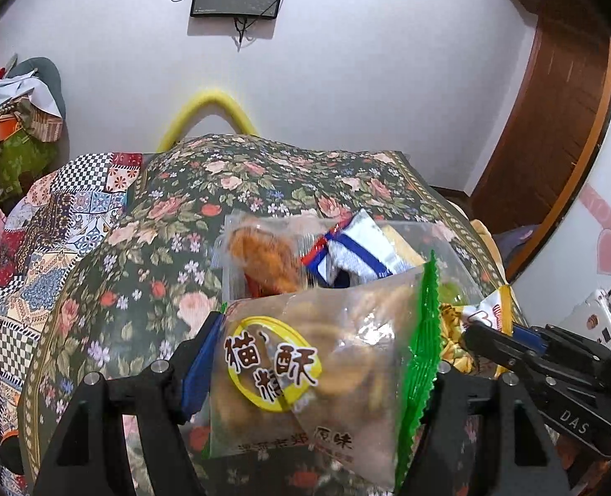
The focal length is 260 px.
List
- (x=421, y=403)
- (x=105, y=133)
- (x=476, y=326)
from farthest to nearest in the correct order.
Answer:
(x=105, y=133), (x=476, y=326), (x=421, y=403)

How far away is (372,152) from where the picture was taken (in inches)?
24.56

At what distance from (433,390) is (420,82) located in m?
1.699

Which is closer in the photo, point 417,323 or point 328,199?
point 417,323

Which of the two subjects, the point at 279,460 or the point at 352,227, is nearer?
the point at 279,460

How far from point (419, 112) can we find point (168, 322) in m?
1.733

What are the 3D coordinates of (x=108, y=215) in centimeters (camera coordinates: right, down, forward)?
(-55.0, -9.2, 55.7)

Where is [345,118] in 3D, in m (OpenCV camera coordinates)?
(0.230, -0.744, 1.328)

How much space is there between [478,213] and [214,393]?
2.391 metres

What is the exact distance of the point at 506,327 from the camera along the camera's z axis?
4.92 inches

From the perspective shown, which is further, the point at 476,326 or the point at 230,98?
the point at 230,98

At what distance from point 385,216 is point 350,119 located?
3.803 feet

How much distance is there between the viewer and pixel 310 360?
0.069 meters

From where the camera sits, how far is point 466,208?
1912 mm

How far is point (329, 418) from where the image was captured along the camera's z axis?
0.064 meters

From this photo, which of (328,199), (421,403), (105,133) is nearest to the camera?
(421,403)

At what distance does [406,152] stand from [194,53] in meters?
1.451

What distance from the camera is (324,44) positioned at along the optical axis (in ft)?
3.227

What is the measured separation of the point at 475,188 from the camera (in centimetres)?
185.7

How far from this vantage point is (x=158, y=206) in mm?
335

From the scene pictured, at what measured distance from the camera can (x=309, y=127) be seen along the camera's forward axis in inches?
52.19

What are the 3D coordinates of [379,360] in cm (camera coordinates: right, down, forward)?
(2.1, 3.2, 6.6)

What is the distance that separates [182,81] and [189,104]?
0.131m
